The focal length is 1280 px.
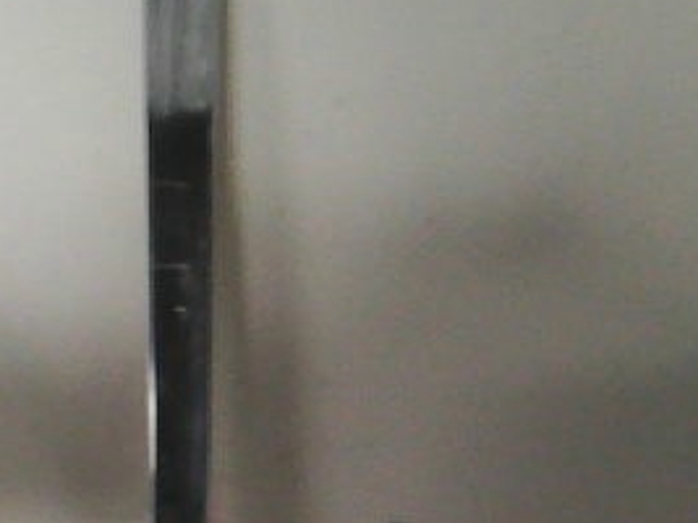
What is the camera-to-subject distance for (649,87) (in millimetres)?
154

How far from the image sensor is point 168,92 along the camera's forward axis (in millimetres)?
150

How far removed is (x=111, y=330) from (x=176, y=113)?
0.090 feet

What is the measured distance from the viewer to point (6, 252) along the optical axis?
0.500 feet

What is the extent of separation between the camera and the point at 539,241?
15.5 cm

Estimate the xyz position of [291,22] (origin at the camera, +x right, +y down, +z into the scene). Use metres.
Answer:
(-0.007, -0.028, 0.151)

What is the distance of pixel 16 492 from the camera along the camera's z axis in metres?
0.156

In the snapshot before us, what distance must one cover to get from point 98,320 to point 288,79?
0.037 metres

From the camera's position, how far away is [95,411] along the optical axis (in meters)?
0.155

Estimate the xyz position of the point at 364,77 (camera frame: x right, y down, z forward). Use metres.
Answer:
(0.002, -0.021, 0.152)

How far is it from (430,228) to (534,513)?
0.122 feet

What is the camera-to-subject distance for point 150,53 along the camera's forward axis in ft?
0.492

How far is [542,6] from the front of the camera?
152 mm

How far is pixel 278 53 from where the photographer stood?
151 millimetres

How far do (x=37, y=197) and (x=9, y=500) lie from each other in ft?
0.125

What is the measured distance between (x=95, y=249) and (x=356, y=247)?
31 mm

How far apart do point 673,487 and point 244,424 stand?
5.2 cm

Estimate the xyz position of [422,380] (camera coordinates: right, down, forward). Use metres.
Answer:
(0.009, 0.014, 0.157)
